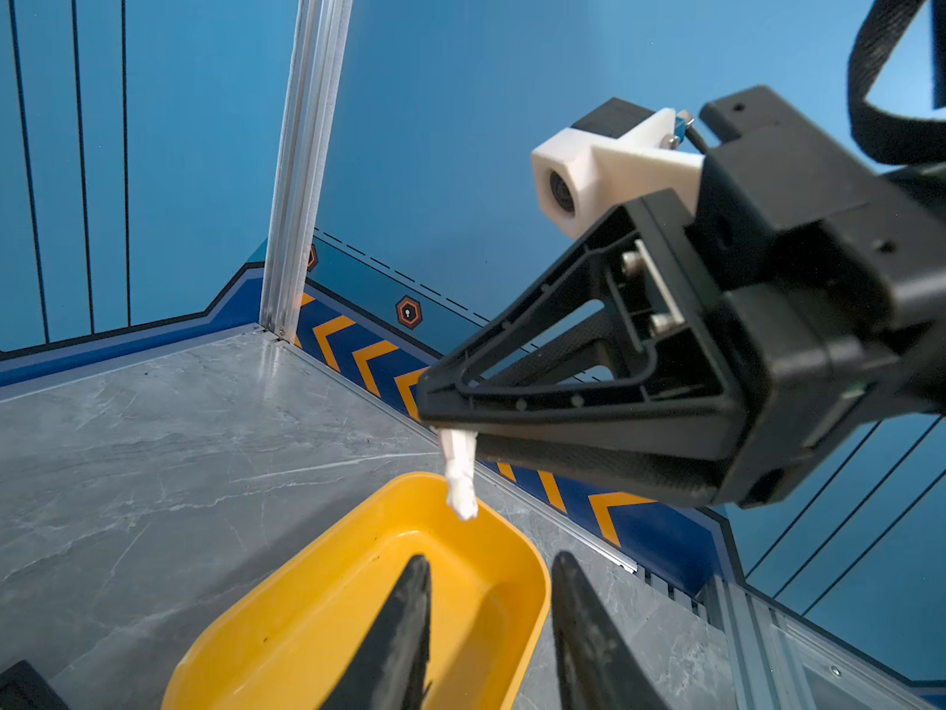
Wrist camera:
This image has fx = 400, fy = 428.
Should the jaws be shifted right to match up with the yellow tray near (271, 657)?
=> No
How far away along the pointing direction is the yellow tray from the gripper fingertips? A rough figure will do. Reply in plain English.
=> Along the gripper's pointing direction, the yellow tray lies ahead of the fingertips by 95 mm.
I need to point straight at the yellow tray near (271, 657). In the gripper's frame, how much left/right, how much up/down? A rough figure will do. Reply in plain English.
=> The alignment correction needed for the yellow tray near (271, 657) in the gripper frame is 148 mm to the left and 210 mm down.
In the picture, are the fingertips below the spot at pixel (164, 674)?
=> No.
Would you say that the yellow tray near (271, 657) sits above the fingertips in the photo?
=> No.
